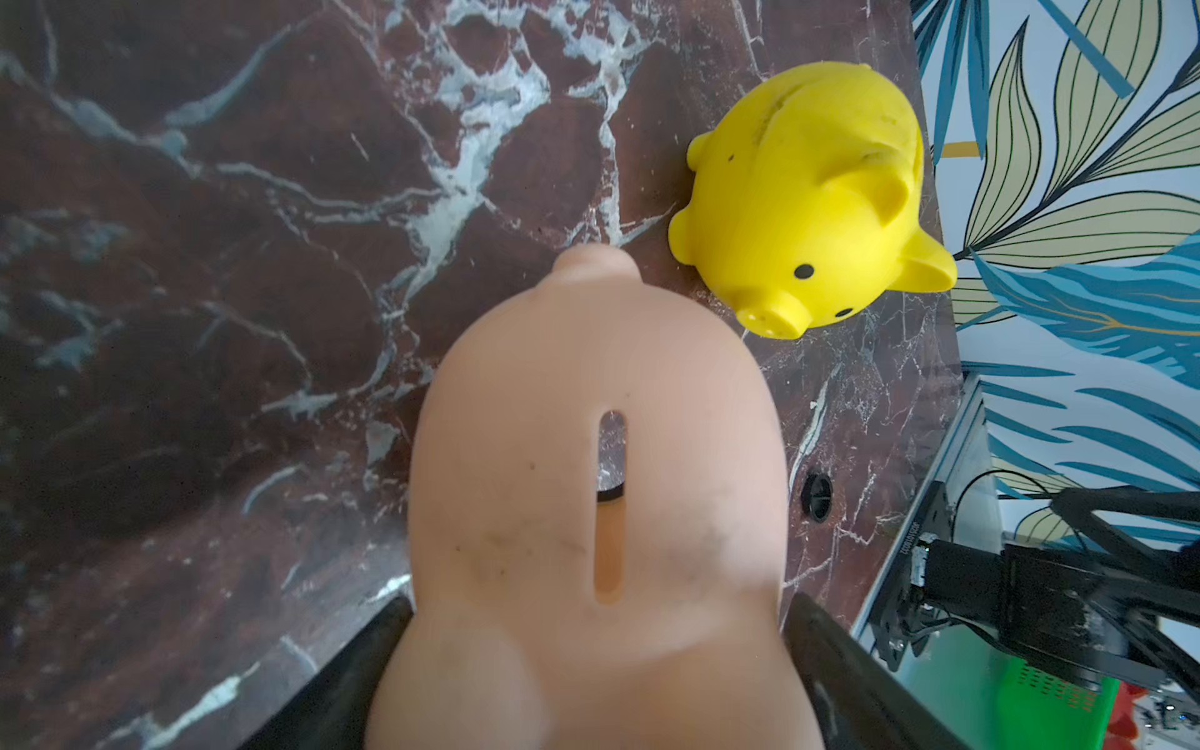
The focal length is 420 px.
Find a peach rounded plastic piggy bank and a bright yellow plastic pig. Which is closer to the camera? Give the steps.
Peach rounded plastic piggy bank: at (694, 553), depth ≈ 7.7 cm
Bright yellow plastic pig: at (797, 232), depth ≈ 17.0 cm
Comparison: 7.7 < 17.0
Closer to the camera: peach rounded plastic piggy bank
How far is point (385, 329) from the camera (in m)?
0.15
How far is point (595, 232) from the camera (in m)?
0.20
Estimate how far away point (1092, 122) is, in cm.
43.2
